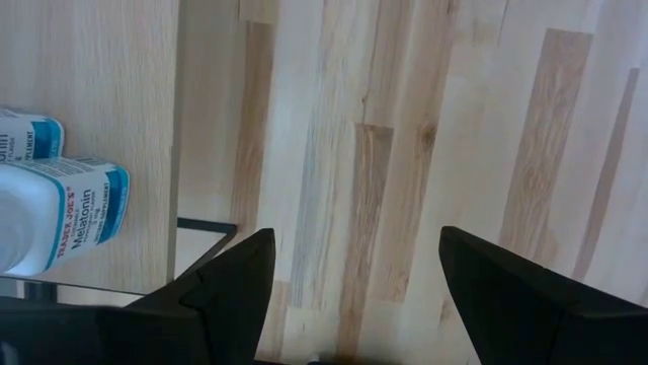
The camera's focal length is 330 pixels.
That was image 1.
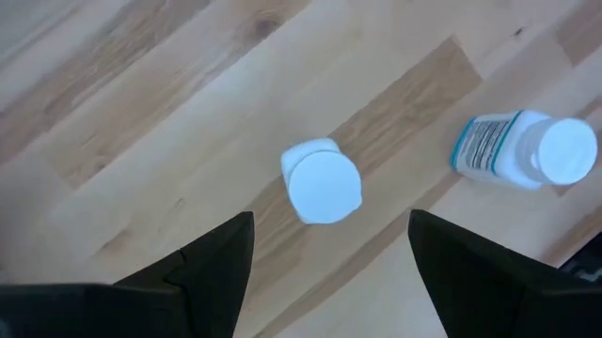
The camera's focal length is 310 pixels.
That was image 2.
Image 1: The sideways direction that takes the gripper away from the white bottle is right.
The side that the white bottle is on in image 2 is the right.
